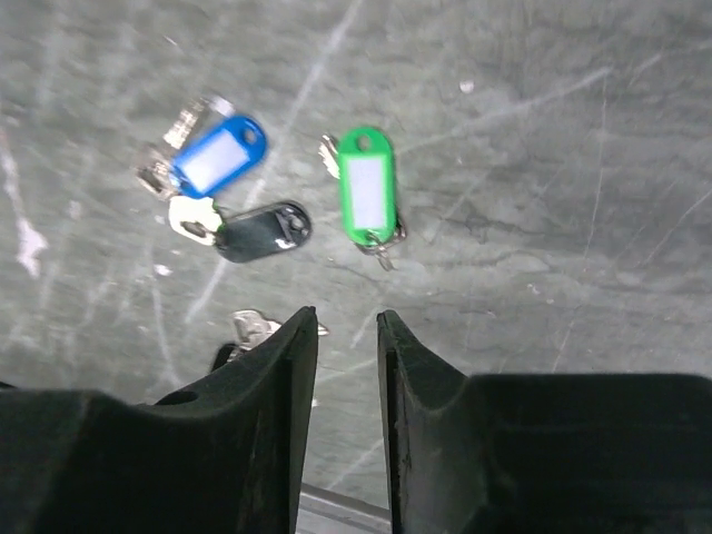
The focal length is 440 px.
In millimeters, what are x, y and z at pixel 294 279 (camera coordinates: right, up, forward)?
(-34, -8, 212)

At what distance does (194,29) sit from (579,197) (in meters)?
0.16

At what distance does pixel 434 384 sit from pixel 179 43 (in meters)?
0.17

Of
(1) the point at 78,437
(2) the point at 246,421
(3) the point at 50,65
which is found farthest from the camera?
(3) the point at 50,65

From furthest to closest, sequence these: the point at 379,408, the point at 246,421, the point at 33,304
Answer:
1. the point at 33,304
2. the point at 379,408
3. the point at 246,421

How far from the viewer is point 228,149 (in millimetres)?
184

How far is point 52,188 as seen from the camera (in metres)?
0.22

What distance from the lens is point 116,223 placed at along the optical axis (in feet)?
0.72

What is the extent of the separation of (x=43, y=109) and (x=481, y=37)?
194mm

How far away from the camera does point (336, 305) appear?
8.39 inches

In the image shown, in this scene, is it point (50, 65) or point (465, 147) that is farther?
point (50, 65)

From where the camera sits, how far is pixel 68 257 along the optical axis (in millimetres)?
238

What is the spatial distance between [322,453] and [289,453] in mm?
182

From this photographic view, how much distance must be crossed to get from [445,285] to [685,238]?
0.09 meters

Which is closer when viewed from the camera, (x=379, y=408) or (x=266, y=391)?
(x=266, y=391)

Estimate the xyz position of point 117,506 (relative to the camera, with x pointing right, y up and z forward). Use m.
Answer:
(-0.021, -0.020, 0.036)

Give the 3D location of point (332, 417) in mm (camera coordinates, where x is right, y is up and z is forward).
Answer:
(-18, -88, 249)

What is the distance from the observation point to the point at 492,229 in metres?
0.18

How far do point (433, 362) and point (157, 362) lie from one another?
8.61 inches

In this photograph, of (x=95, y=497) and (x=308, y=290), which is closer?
(x=95, y=497)

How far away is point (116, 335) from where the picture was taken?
258mm

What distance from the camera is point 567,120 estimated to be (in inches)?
6.10

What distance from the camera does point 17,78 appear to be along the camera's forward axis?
7.65 inches
